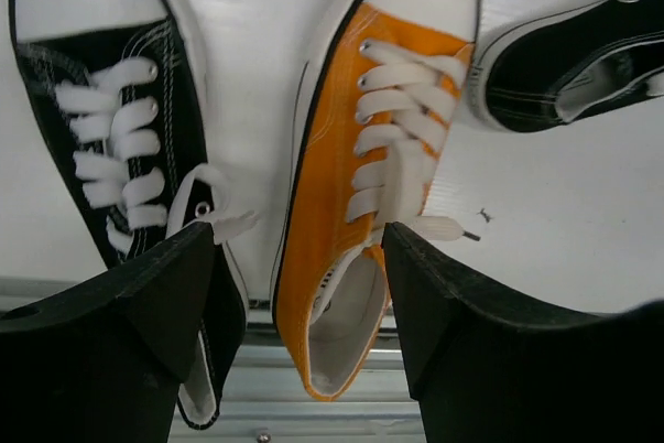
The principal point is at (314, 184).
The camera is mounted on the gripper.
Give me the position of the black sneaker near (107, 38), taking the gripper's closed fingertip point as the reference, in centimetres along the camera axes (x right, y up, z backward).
(-8.7, 8.2, -4.1)
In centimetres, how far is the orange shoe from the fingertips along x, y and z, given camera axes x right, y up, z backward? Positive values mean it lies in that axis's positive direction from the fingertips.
(4.1, 7.3, -6.2)
